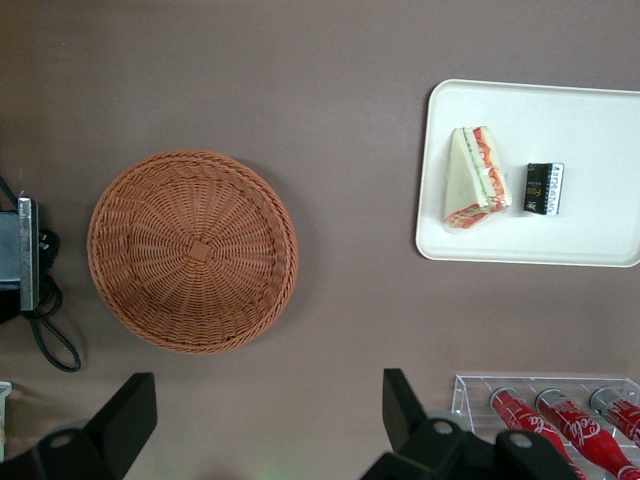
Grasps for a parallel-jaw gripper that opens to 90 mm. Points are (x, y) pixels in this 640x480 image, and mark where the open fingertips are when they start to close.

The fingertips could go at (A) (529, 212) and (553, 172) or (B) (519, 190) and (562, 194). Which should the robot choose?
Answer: B

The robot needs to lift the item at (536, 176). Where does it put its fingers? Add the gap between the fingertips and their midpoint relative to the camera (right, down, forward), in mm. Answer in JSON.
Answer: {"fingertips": [[517, 189], [564, 188]], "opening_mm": 72, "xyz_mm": [325, -84, 574]}

